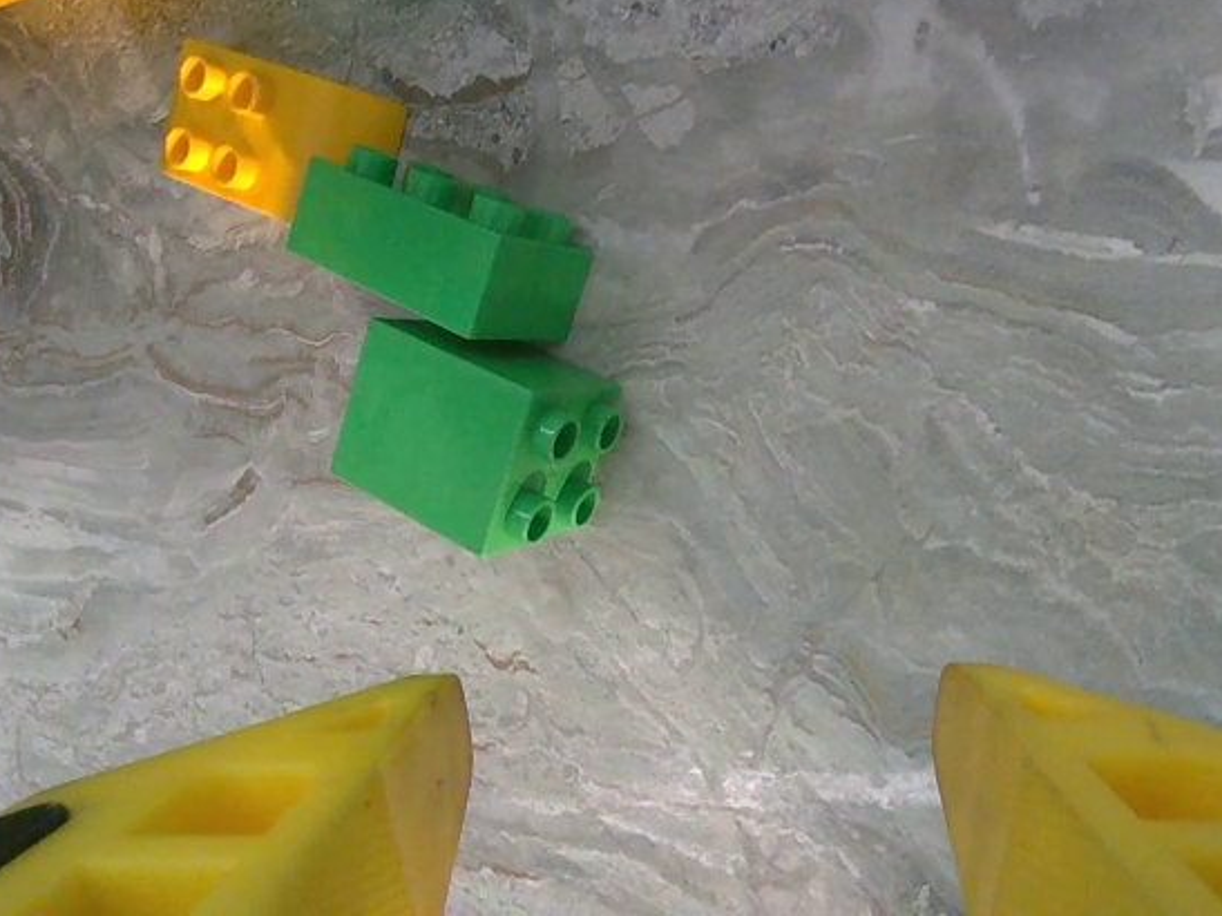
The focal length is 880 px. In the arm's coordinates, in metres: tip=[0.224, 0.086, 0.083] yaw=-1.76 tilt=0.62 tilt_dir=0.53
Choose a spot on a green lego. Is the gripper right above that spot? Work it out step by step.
Green lego: at (479, 436)
Where the gripper would land: (866, 580)
Error right in the image ~ -0.058 m
Error up in the image ~ 0.028 m
Image right, in the arm's axes = (cos(yaw), sin(yaw)) = (cos(-1.76), sin(-1.76)) = (-0.188, -0.982)
Image up, in the arm's axes = (-sin(yaw), cos(yaw)) = (0.982, -0.188)
Move = error right * image right + error up * image up = -0.058 * (-0.188, -0.982) + 0.028 * (0.982, -0.188) = (0.038, 0.052) m
Target = tip + move = (0.224, 0.086) + (0.038, 0.052) = (0.262, 0.138) m
Length of the move = sqrt(0.038**2 + 0.052**2) = 0.064 m
Lined up (within 0.02 m)? 0.064 >= 0.02, so no
